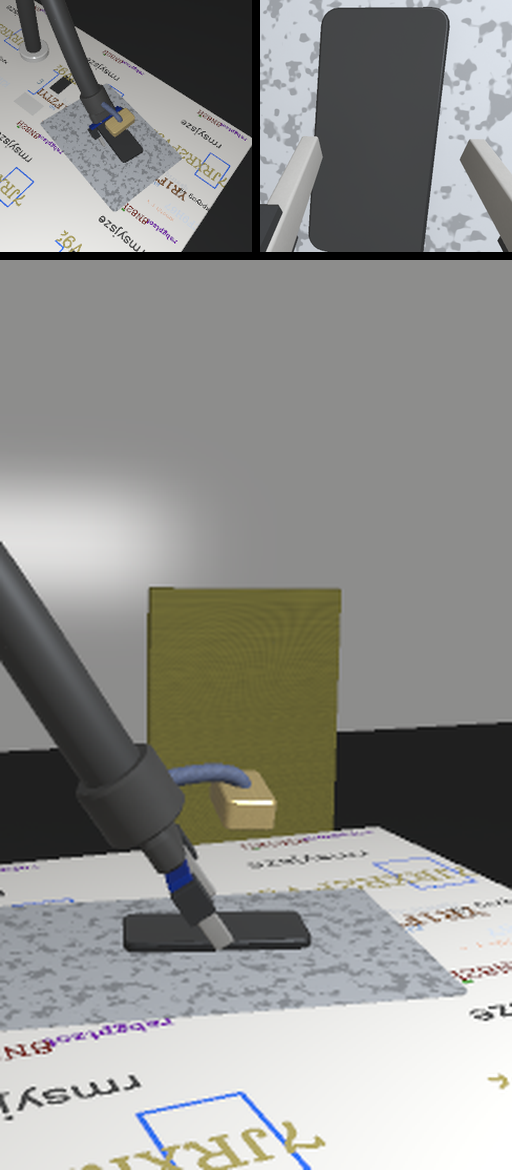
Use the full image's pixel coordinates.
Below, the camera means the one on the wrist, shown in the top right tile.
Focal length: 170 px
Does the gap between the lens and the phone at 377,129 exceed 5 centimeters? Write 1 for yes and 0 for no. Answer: 1
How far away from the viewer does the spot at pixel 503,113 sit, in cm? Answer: 9.6 centimeters.
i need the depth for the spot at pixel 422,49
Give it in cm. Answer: 8.8 centimeters.
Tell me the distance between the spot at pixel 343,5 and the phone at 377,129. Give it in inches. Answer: 3.0 inches.
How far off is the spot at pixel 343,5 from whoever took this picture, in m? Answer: 0.098 meters.
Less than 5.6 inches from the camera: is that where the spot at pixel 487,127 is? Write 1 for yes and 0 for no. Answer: 1
